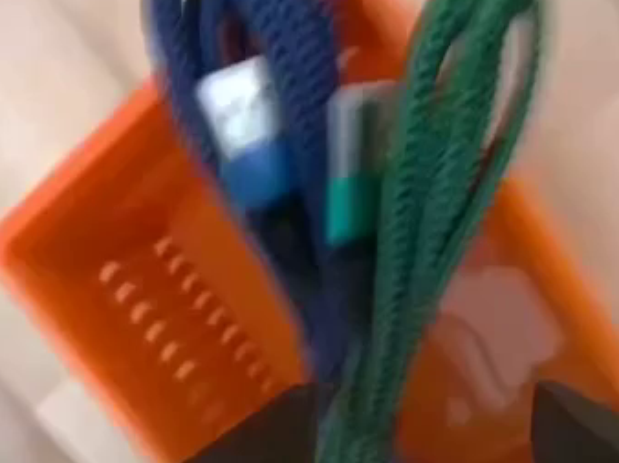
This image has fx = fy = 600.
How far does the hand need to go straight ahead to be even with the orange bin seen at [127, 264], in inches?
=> About 2.7 inches
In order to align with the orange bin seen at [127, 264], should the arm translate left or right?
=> Left
